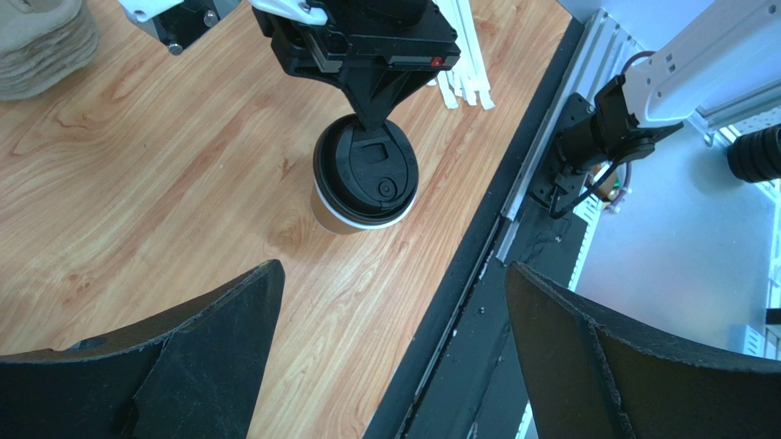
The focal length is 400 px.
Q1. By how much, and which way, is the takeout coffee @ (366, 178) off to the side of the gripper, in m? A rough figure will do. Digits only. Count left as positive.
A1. 0.02

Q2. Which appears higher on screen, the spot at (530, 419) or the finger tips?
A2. the finger tips

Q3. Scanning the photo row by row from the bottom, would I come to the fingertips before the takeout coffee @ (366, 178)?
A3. yes

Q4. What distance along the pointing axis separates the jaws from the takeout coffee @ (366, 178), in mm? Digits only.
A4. 135

